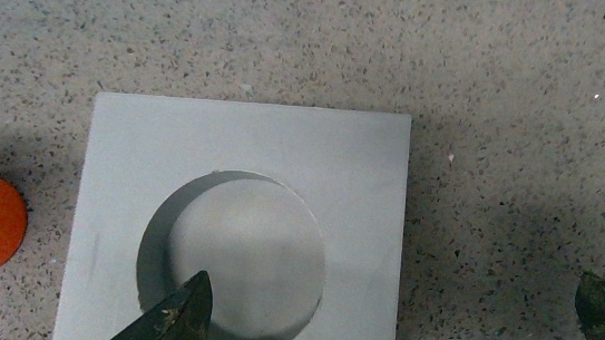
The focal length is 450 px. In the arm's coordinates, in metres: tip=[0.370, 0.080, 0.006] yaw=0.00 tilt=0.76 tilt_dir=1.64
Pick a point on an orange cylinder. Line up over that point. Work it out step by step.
Orange cylinder: at (5, 224)
Spot straight below the gripper: (383, 283)
Error right in the image ≈ -0.160 m
Error up in the image ≈ 0.022 m
Image right, in the arm's axes = (cos(yaw), sin(yaw)) = (cos(0.00), sin(0.00)) = (1.000, 0.000)
Image up, in the arm's axes = (-sin(yaw), cos(yaw)) = (0.000, 1.000)
Move = error right × image right + error up × image up = -0.160 × (1.000, 0.000) + 0.022 × (0.000, 1.000) = (-0.160, 0.022) m
New position = tip + move = (0.370, 0.080) + (-0.160, 0.022) = (0.210, 0.102) m
Length of the move = √((-0.160)² + 0.022²) = 0.162 m
Lined up already (within 0.02 m)? 0.162 ≥ 0.02, so no
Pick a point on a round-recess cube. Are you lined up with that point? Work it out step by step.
Round-recess cube: at (349, 191)
Spot straight below the gripper: (383, 283)
Error right in the image ≈ -0.009 m
Error up in the image ≈ 0.023 m
Image right, in the arm's axes = (cos(yaw), sin(yaw)) = (cos(0.00), sin(0.00)) = (1.000, 0.000)
Image up, in the arm's axes = (-sin(yaw), cos(yaw)) = (0.000, 1.000)
Move = error right × image right + error up × image up = -0.009 × (1.000, 0.000) + 0.023 × (0.000, 1.000) = (-0.009, 0.023) m
New position = tip + move = (0.370, 0.080) + (-0.009, 0.023) = (0.361, 0.103) m
Length of the move = √((-0.009)² + 0.023²) = 0.025 m
Lined up (within 0.02 m)? 0.025 ≥ 0.02, so no
